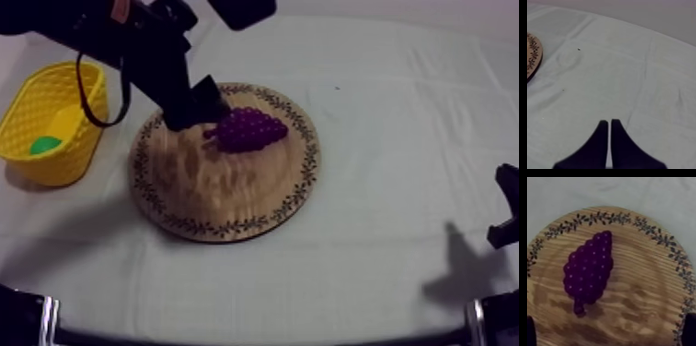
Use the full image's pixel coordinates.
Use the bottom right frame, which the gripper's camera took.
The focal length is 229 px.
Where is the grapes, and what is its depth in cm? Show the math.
Location: (589, 269)
Edge pixels: (567, 260), (607, 280)
Apparent size = sqrt((607 - 567)^2 + (280 - 260)^2) = 45 px
Real size ≈ 7.7 cm
Distance from the camera = focal length * real size / apparent size = 229 * 7.7 / 45 = 39.2 cm
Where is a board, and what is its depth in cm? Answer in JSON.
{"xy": [642, 312], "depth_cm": 35.5}
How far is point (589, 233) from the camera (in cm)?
39.9
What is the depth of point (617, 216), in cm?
39.0
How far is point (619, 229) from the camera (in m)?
0.387
